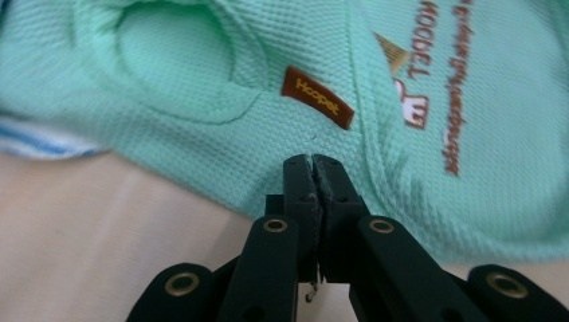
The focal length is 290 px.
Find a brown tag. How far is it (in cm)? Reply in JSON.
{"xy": [302, 89], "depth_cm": 10.3}
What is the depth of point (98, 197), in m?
0.110
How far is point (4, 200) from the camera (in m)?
0.109
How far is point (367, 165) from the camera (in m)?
0.099
